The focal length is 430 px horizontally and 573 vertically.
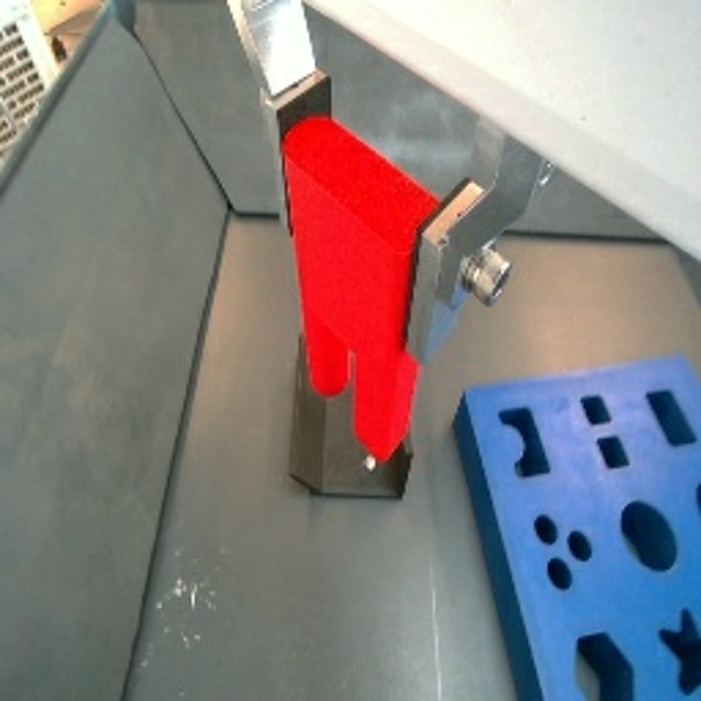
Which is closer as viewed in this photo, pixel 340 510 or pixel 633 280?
pixel 340 510

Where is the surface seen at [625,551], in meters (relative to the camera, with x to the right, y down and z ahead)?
(0.226, 0.121, 0.338)

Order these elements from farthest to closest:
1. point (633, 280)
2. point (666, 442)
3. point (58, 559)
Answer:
1. point (633, 280)
2. point (666, 442)
3. point (58, 559)

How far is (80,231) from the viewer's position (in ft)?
1.34

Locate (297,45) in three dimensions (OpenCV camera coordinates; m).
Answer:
(-0.014, -0.069, 0.127)

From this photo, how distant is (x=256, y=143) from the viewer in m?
0.57

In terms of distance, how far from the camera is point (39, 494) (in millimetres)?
323

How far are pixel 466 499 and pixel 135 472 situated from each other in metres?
0.31

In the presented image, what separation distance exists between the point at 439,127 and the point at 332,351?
45.3cm

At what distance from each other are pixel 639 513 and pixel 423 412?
0.20m

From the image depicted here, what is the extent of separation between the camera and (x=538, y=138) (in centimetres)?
7.0

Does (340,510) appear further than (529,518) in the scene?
Yes

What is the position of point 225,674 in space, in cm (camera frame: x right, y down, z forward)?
(-9.4, 19.7, 34.1)

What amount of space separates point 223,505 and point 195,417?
0.08 m

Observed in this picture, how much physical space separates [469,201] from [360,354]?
61 mm

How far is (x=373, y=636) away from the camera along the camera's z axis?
0.35m

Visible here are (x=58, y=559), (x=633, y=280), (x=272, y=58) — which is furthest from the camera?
(x=633, y=280)

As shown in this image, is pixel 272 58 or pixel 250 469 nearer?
pixel 272 58

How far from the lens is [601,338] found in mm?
495

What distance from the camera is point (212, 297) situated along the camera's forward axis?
1.703 feet

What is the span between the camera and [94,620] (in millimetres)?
327

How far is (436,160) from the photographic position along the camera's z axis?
0.56 metres

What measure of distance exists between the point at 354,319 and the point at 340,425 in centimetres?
30.0
